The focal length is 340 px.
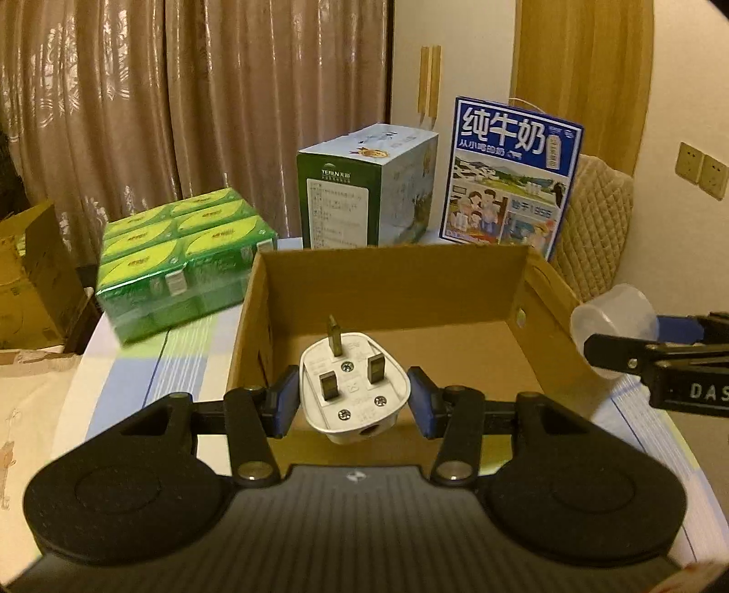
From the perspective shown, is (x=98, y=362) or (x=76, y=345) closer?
(x=98, y=362)

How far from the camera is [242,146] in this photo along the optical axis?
1258 mm

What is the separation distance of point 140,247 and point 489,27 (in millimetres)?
788

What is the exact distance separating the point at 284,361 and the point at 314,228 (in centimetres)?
19.6

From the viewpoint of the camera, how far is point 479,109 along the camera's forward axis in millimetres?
483

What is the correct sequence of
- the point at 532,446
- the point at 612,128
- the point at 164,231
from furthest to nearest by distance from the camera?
the point at 612,128 → the point at 164,231 → the point at 532,446

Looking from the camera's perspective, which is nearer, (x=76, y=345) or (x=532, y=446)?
(x=532, y=446)

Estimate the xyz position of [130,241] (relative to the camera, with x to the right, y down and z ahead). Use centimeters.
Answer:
(-35.1, -7.7, 44.0)

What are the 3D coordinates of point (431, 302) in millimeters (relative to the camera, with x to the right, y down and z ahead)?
(96, 15, 424)

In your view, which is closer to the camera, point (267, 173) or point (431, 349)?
point (431, 349)

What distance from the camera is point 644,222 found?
68.1 centimetres

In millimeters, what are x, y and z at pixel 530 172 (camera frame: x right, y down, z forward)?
(295, -201, 497)

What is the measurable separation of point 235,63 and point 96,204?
88.5cm

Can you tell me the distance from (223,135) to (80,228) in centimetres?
86.4

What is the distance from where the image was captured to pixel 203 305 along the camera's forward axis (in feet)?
1.451

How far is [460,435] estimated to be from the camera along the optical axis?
0.242 ft

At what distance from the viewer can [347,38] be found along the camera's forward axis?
42.16 inches

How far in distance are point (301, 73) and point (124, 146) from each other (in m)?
0.797

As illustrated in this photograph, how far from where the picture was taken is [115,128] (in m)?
1.026

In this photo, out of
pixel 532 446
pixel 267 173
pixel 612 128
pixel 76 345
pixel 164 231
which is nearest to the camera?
pixel 532 446

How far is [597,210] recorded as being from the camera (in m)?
0.656

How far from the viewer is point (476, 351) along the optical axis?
417 mm

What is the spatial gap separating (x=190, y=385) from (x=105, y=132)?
133.8 centimetres
